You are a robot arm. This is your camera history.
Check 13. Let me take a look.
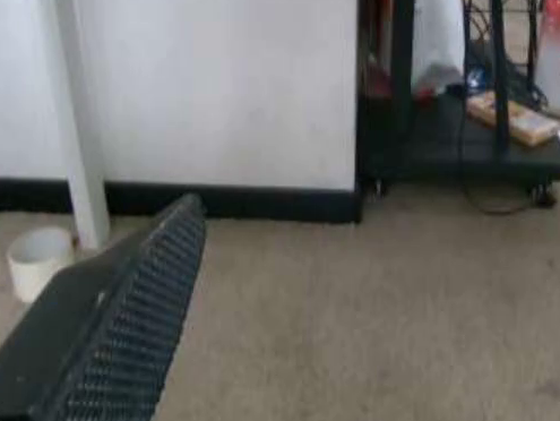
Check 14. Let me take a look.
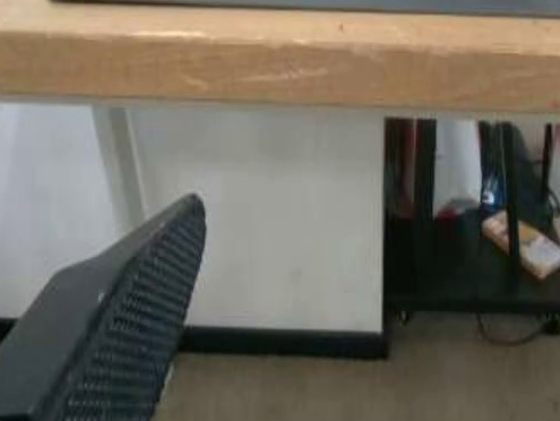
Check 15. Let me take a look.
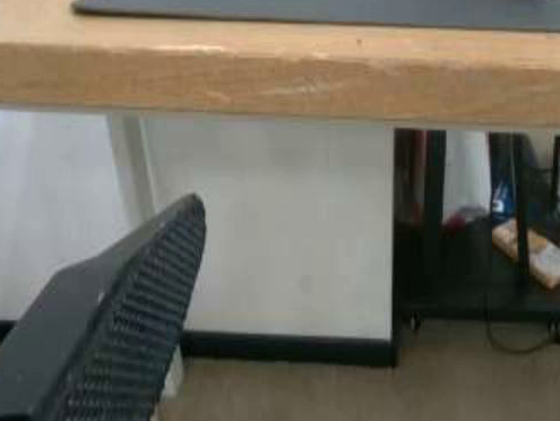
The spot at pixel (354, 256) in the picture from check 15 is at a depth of 105.0 centimetres.
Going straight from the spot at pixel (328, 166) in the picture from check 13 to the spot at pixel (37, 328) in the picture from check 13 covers 89.1 centimetres.
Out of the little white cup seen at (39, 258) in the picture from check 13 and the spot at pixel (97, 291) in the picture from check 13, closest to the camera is the spot at pixel (97, 291) in the picture from check 13.
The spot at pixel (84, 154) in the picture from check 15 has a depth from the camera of 108.2 centimetres.
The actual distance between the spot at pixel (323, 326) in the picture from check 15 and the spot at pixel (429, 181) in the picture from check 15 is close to 30.5 centimetres.
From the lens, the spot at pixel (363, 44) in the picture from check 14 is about 22.1 centimetres away.
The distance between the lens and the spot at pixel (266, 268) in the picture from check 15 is 110.1 centimetres.
